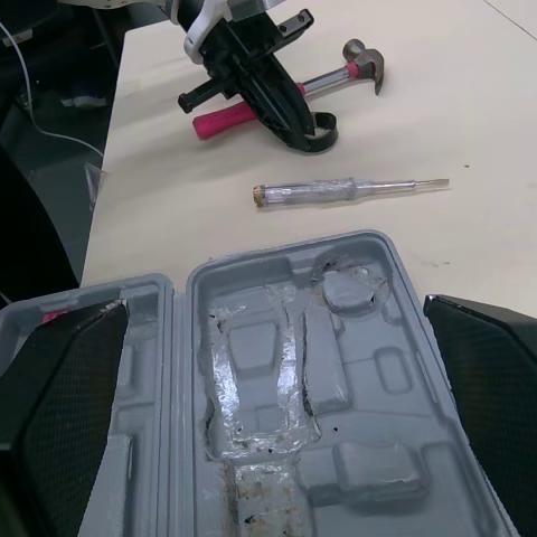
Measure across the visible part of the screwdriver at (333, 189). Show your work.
Physical size ~ 13.0 cm
Opposite edges: (254, 196), (448, 181)
Size in pixels = sqrt((448 - 254)**2 + (196 - 181)**2) = 195 px
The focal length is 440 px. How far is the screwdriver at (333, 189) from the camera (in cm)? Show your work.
Distance = focal length * physical size / size in pixels = 440 * 13.0 / 195 = 29.3 cm
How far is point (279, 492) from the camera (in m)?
0.185
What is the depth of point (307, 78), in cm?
42.8
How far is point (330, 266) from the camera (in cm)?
25.3
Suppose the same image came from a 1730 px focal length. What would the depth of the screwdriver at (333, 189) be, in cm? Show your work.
Distance = focal length * physical size / size in pixels = 1730 * 13.0 / 195 = 115.3 cm
